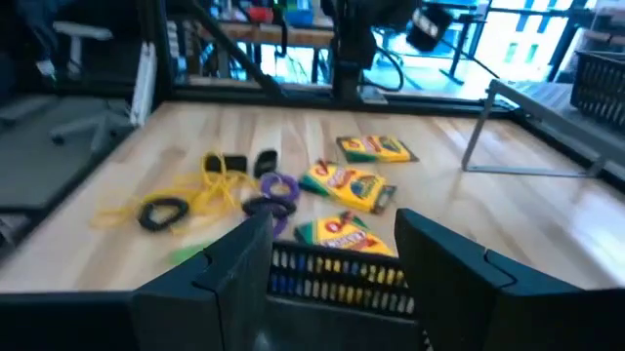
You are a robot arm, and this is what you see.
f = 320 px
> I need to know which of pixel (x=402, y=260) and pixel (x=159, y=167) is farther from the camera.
Pixel (x=159, y=167).
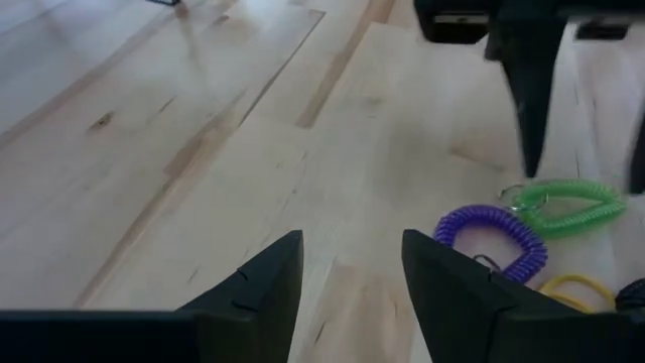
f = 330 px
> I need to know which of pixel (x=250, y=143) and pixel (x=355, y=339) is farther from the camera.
Pixel (x=250, y=143).
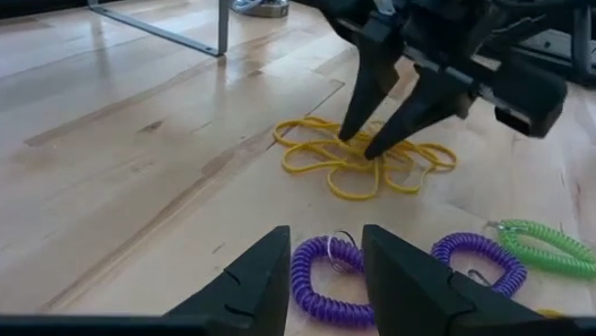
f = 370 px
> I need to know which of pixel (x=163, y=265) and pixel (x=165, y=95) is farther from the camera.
Pixel (x=165, y=95).
